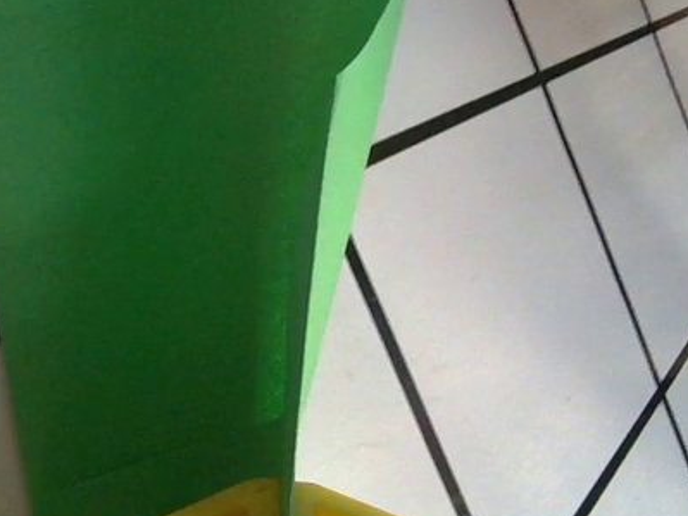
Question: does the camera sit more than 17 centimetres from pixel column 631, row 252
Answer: Yes.

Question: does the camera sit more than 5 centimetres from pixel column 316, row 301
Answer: Yes.

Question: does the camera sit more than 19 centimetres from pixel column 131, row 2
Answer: No.

